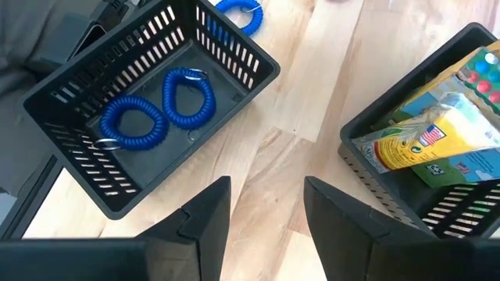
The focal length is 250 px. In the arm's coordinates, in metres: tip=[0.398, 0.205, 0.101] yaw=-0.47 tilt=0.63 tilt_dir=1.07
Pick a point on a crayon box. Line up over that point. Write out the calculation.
Crayon box: pixel (437, 140)
Where the gripper would land: (256, 198)
Error right in the picture ≈ 0.098 m
Error up in the picture ≈ 0.027 m
Picture right, in the arm's axes = (cos(yaw), sin(yaw)) = (cos(-0.47), sin(-0.47)) = (0.892, -0.453)
Picture up, in the arm's axes = (-sin(yaw), cos(yaw)) = (0.453, 0.892)
Move = error right * picture right + error up * picture up = 0.098 * (0.892, -0.453) + 0.027 * (0.453, 0.892) = (0.100, -0.020) m
Target = tip + move = (0.398, 0.205) + (0.100, -0.020) = (0.498, 0.185) m
Distance to move = sqrt(0.100^2 + (-0.020)^2) = 0.102 m
Lined up before moving (within 0.02 m)? 0.102 >= 0.02, so no
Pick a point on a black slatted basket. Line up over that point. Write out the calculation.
Black slatted basket: pixel (93, 168)
Where the gripper would land: (256, 198)
Error right in the picture ≈ -0.119 m
Error up in the picture ≈ 0.018 m
Picture right, in the arm's axes = (cos(yaw), sin(yaw)) = (cos(-0.47), sin(-0.47)) = (0.892, -0.453)
Picture up, in the arm's axes = (-sin(yaw), cos(yaw)) = (0.453, 0.892)
Move = error right * picture right + error up * picture up = -0.119 * (0.892, -0.453) + 0.018 * (0.453, 0.892) = (-0.098, 0.070) m
Target = tip + move = (0.398, 0.205) + (-0.098, 0.070) = (0.300, 0.275) m
Distance to move = sqrt((-0.098)^2 + 0.070^2) = 0.120 m
Lined up before moving (within 0.02 m)? 0.120 >= 0.02, so no
